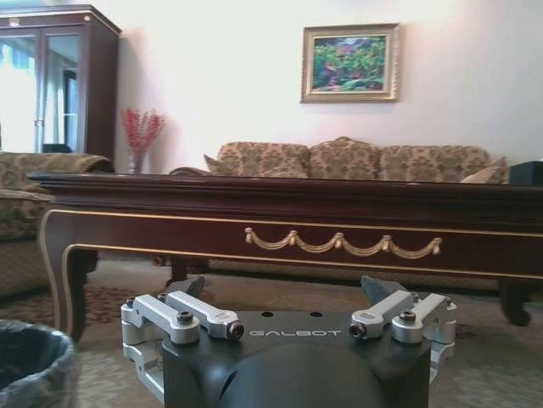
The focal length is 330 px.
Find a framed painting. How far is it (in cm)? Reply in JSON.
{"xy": [349, 63], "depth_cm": 281.8}
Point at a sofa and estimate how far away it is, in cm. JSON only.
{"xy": [356, 161], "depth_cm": 252.5}
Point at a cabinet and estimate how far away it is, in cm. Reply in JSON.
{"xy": [55, 81], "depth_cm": 293.9}
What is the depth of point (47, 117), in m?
2.945
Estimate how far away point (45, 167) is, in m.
1.637
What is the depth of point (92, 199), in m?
0.906
